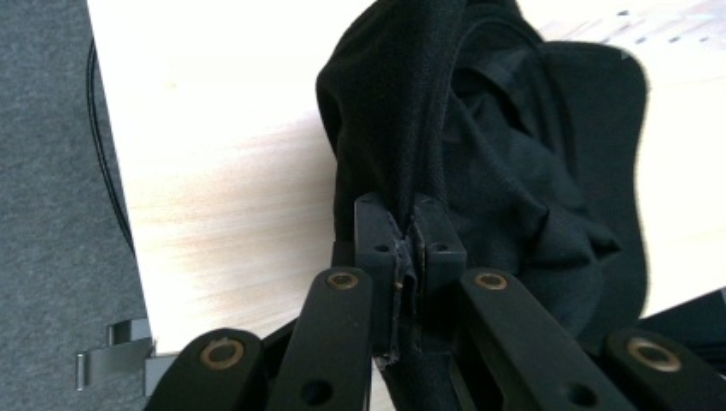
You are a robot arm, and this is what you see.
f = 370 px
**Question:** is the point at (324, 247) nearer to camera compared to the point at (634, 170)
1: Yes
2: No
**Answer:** 1: Yes

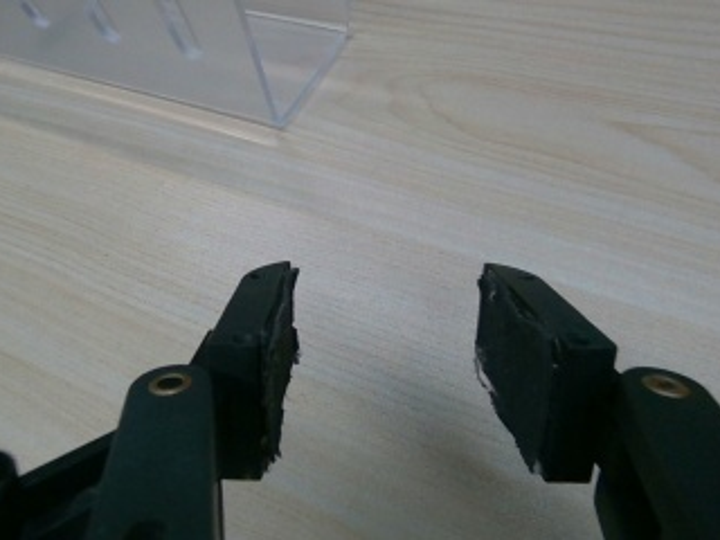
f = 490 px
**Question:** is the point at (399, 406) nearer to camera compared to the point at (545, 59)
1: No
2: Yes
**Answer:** 2: Yes

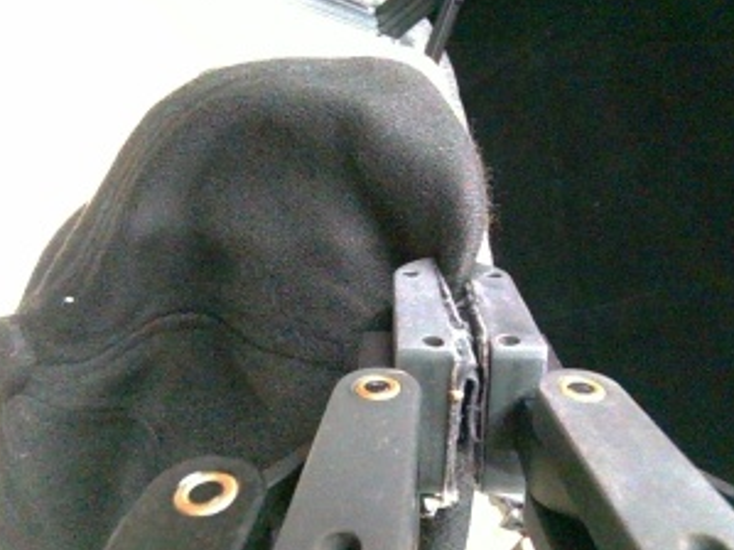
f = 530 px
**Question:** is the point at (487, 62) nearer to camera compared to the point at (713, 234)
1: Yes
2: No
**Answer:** 2: No

